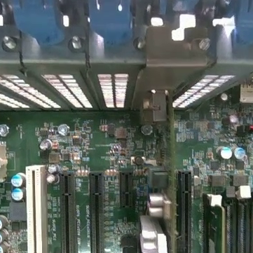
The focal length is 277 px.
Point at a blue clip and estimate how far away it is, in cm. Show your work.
Location: (108, 17)
Edges: (89, 15), (131, 13)
Size in the image = √((131 - 89)² + (15 - 13)²) = 42 px
True size ≈ 1.2 cm
Depth = focal length · true size / size in the image = 277 · 1.2 / 42 = 7.9 cm
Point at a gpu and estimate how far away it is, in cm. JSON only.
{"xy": [156, 208], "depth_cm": 14.3}
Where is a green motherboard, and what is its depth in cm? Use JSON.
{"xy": [108, 144], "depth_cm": 19.6}
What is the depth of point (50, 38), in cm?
8.1
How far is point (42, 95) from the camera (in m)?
0.14
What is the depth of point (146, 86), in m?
0.12
